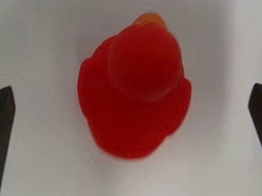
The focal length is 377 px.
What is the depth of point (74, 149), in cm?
16.7
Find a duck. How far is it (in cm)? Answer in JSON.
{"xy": [135, 87], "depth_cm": 13.0}
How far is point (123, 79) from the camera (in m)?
0.130
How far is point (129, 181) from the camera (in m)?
0.168
